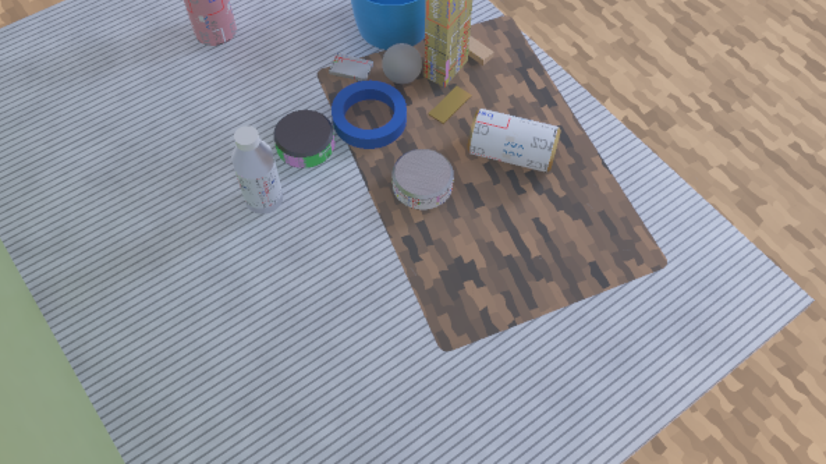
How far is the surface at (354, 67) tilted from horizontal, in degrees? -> 1
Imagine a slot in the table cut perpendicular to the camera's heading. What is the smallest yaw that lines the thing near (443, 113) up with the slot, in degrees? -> 51
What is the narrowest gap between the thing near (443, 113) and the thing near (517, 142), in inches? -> 1.8
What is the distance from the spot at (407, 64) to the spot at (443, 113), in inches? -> 3.5
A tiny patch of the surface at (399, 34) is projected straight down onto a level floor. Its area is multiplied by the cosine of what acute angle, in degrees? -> 84
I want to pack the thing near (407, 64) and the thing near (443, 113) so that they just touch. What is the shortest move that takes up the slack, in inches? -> 2.0
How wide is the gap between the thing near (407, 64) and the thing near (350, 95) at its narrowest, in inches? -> 0.4
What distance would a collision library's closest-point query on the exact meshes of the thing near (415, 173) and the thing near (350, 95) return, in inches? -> 1.8
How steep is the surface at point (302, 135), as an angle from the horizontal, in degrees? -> 0
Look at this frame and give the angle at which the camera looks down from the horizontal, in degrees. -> 59
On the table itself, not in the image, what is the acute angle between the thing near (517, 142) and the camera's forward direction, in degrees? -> 73
